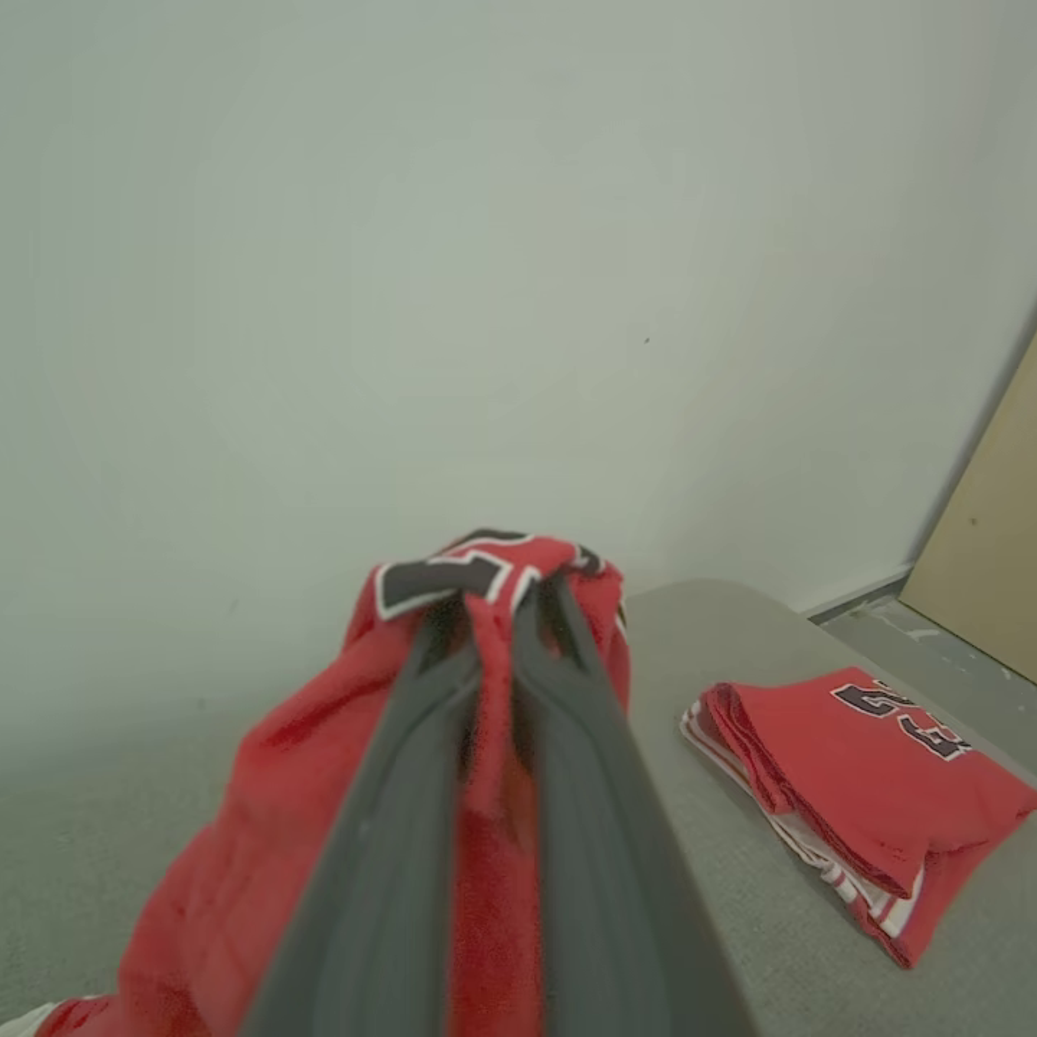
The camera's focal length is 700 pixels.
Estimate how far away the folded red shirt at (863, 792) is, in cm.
41.0
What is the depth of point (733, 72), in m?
0.581
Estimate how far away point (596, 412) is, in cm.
67.8
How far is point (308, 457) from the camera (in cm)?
52.5
